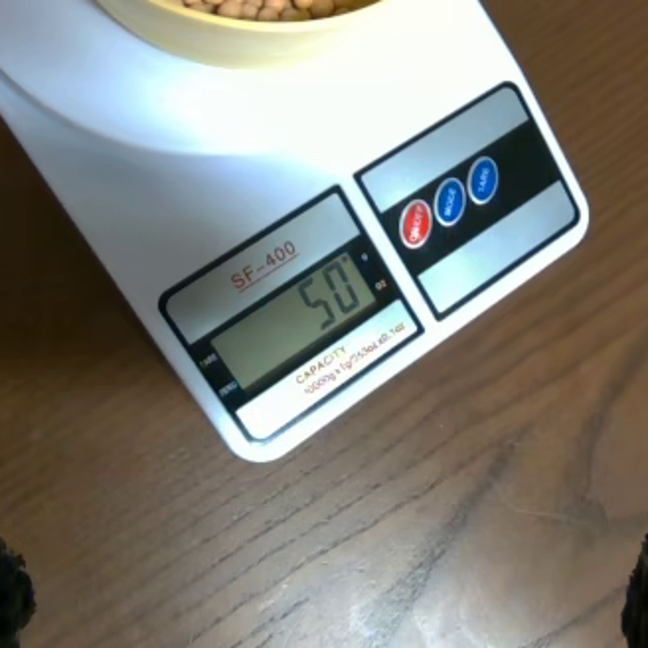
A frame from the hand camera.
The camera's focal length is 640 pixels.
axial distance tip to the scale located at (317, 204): 5.0 inches
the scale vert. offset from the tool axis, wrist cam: 1.1 inches up
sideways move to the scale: 0.2 inches left
